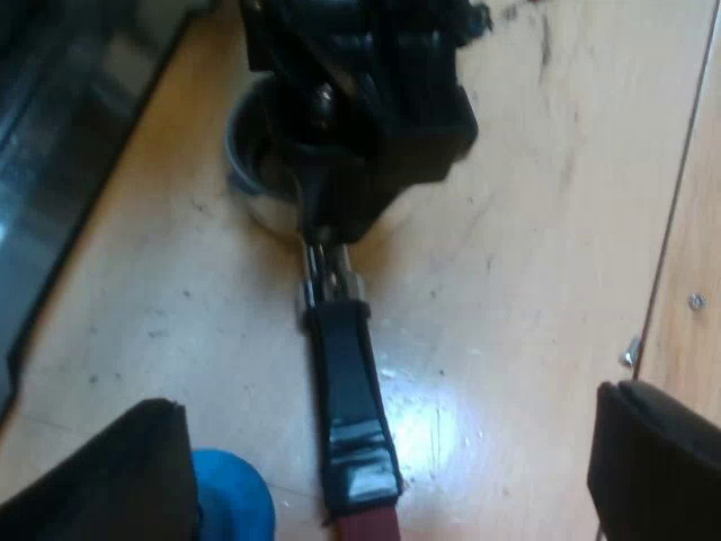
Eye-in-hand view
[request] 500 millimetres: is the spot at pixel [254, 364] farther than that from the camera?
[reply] No
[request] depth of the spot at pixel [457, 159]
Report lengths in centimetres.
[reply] 16.6 centimetres
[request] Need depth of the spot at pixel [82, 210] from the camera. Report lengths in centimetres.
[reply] 27.0 centimetres
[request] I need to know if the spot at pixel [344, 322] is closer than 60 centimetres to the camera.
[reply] Yes
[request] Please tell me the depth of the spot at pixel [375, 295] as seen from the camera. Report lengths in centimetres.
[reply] 26.8 centimetres
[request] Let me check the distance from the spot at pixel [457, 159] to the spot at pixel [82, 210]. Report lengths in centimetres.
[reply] 17.0 centimetres
